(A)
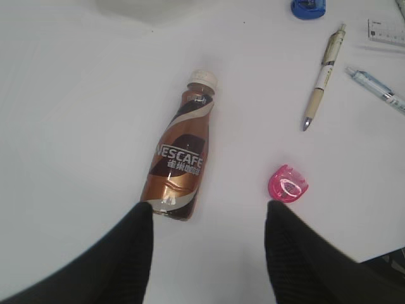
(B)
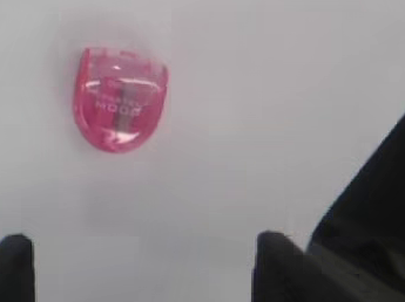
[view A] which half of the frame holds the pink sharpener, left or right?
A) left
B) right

B)

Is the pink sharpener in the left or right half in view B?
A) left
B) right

A)

